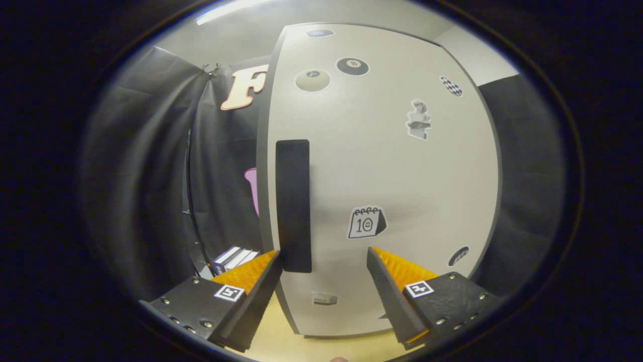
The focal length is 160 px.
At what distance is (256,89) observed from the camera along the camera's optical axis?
1.742ft

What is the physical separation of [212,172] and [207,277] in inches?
24.78

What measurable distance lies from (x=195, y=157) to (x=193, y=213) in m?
0.293

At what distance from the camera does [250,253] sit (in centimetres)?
44.9

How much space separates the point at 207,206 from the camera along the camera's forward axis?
58.2cm

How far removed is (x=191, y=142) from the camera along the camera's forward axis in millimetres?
550

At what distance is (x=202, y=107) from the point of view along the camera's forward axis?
0.538 m

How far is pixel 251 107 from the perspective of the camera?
0.544 meters

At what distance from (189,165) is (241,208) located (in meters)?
0.363

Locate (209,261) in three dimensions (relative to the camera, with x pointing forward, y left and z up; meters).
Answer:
(0.581, 0.576, -0.421)

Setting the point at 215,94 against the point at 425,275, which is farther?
the point at 215,94

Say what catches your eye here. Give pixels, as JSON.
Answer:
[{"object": "dark upright handle", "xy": [293, 206]}, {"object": "small figure sticker", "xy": [418, 119]}, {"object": "cabinet door", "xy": [392, 176]}, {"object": "black cloth wall", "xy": [150, 176]}, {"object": "calendar sticker", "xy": [367, 221]}]

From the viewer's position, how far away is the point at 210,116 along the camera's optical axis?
54.9 centimetres

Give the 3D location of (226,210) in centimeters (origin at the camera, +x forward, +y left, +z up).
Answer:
(59.1, 41.2, -10.9)

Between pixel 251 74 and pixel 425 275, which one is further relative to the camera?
pixel 251 74

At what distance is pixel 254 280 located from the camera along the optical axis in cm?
8.5

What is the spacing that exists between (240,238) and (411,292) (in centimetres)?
69.2
